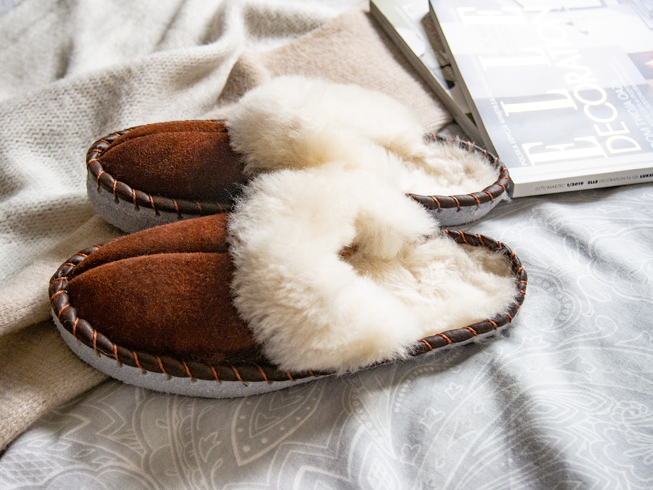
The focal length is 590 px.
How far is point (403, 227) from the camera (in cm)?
35.6
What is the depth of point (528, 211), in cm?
42.7
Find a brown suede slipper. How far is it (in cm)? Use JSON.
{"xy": [196, 313], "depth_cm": 30.7}
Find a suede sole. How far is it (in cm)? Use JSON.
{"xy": [237, 373], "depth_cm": 30.7}
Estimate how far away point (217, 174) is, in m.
0.377
